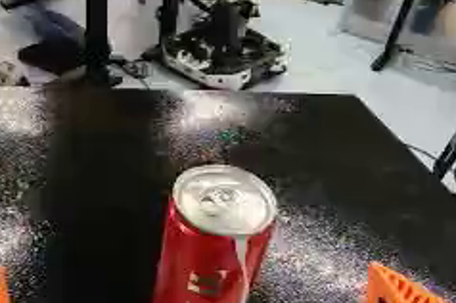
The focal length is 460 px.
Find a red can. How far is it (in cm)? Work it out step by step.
Position in the image: (221, 208)
Edges: (162, 246), (257, 270)
Span in pixels = √((257 - 162)² + (270 - 246)²) = 98 px
Physical span ≈ 5.1 cm
Distance = focal length × physical span / span in pixels = 460 × 5.1 / 98 = 23.9 cm
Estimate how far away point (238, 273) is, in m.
0.238
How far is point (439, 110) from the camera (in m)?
2.602
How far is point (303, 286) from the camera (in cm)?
33.6
